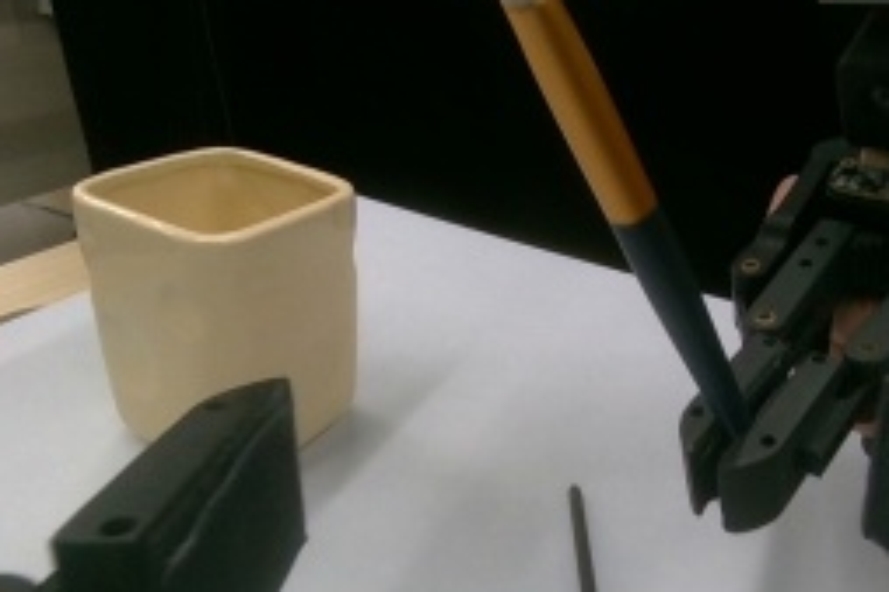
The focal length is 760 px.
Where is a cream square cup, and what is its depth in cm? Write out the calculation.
Pixel: (211, 292)
Edge pixels: (92, 296), (355, 296)
Apparent size = 355 - 92 = 263 px
Actual size ~ 9.7 cm
Distance from the camera = focal length * actual size / apparent size = 760 * 9.7 / 263 = 28.0 cm
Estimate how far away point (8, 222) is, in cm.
171.0
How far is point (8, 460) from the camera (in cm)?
30.6
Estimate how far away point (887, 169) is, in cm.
21.0
